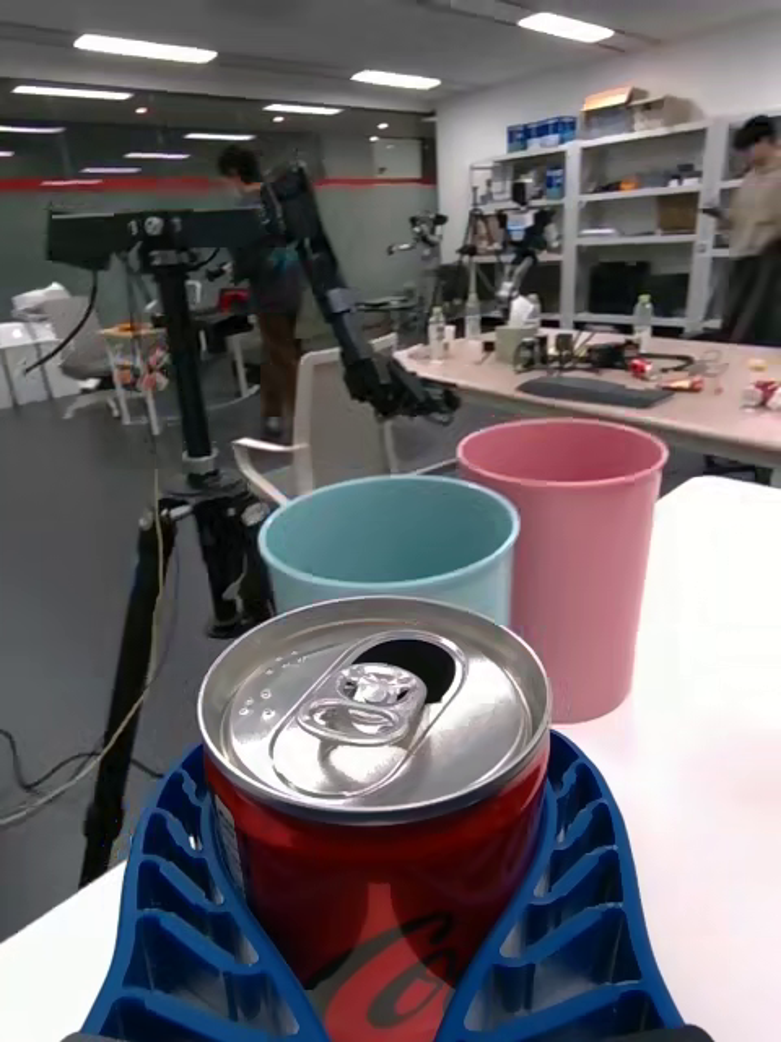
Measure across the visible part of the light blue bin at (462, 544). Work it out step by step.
Physical span ≈ 15.4 cm
Opposite edges: (259, 538), (511, 553)
Span in pixels = sqrt((511 - 259)^2 + (553 - 538)^2) = 252 px
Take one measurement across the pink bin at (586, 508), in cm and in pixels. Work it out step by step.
Physical span ≈ 23.1 cm
Opposite edges: (550, 420), (632, 667)
Span in pixels = sqrt((632 - 550)^2 + (667 - 420)^2) = 260 px
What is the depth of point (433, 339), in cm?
254.1
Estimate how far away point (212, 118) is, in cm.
650.8
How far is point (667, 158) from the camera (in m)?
6.20
